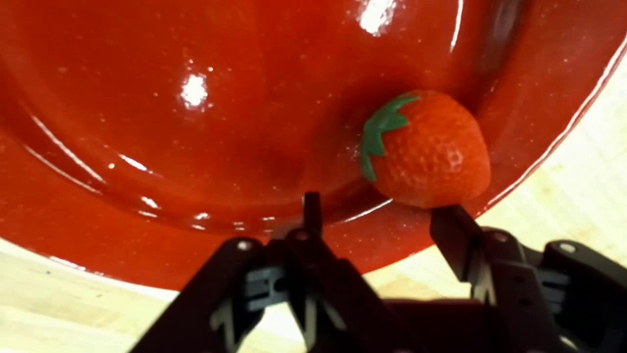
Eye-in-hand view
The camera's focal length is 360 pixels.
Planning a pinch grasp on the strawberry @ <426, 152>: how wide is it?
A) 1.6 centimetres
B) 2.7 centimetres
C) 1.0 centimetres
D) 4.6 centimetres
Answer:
D
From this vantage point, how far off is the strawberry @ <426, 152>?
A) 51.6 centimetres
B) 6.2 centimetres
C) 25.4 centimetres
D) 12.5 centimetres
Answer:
D
